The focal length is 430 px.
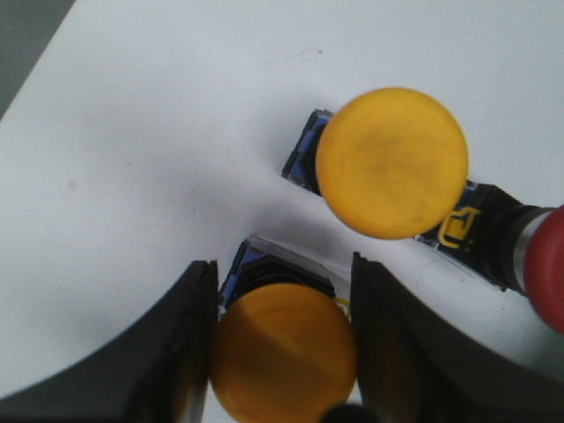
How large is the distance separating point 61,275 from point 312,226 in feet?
0.34

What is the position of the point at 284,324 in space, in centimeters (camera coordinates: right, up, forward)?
(0.0, -3.2, 10.5)

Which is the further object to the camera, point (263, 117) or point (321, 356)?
point (263, 117)

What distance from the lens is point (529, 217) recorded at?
0.13 m

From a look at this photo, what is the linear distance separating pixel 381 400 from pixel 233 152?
0.11 m

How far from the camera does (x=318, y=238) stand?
0.599ft

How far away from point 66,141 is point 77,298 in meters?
0.06

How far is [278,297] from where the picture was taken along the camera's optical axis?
106 mm

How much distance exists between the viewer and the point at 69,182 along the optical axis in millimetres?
172

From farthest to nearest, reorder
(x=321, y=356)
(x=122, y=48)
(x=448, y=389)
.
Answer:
(x=122, y=48)
(x=321, y=356)
(x=448, y=389)

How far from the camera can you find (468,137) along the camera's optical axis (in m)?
0.19

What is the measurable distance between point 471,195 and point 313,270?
2.58 inches

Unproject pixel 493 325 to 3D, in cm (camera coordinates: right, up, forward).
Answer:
(9.3, -5.9, 19.2)

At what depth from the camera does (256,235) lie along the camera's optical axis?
18.0 cm

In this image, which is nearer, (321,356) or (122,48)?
(321,356)

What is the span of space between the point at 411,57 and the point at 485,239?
0.08 m

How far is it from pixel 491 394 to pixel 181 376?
53 millimetres

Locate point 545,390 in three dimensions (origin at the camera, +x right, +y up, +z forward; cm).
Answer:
(3.9, -2.9, 6.4)

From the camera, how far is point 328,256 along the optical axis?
0.602 feet

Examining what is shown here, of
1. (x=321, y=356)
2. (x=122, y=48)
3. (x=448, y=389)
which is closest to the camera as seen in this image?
(x=448, y=389)

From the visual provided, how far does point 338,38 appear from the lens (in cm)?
17.8

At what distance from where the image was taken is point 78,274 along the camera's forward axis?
17.4 centimetres
